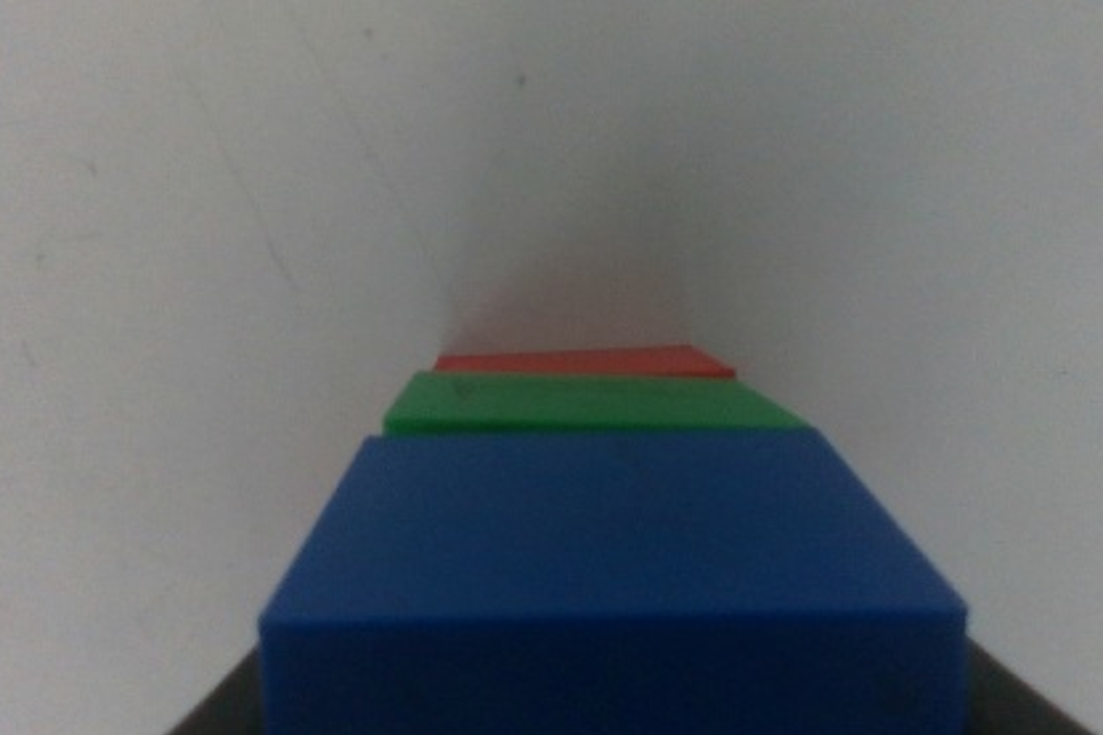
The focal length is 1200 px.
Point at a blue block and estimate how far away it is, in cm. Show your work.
Location: (613, 630)
Edges: (261, 650), (963, 650)
Apparent size = 963 − 261 = 702 px
Actual size ≈ 5.6 cm
Depth = focal length × actual size ÷ apparent size = 1200 × 5.6 ÷ 702 = 9.6 cm
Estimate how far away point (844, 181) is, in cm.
23.5
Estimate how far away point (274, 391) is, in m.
0.23
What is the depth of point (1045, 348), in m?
0.24
